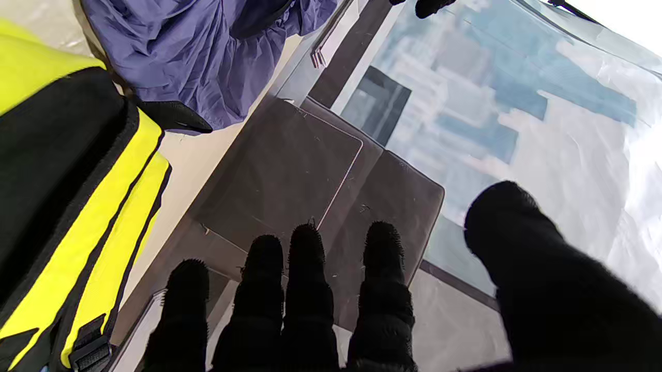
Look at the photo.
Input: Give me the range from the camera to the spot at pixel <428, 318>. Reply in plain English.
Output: Relative to the camera, the spot at pixel <428, 318> sits at a depth of 22.5 in.
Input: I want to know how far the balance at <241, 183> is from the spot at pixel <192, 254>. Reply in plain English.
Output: I don't see any balance in this image.
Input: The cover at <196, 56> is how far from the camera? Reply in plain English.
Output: The estimated depth of the cover at <196, 56> from the camera is 8.7 in.
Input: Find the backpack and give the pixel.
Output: <77, 180>
